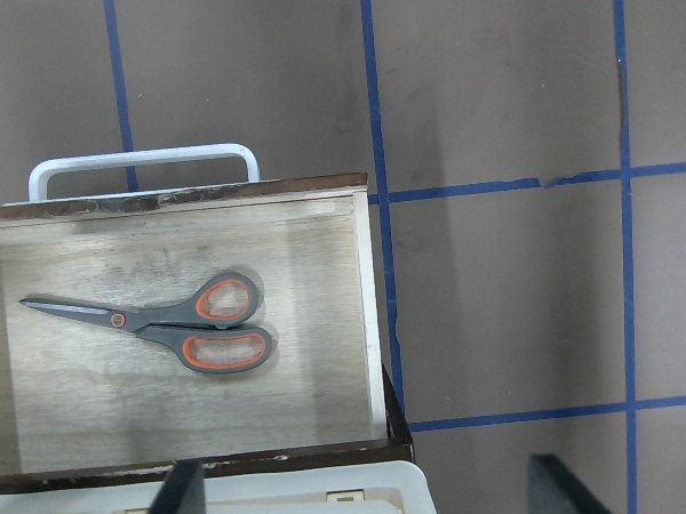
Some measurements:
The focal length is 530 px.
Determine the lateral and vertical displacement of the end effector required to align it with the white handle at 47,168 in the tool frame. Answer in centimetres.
It's 22 centimetres to the left and 11 centimetres up.
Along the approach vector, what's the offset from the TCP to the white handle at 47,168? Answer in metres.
The white handle at 47,168: 0.24 metres.
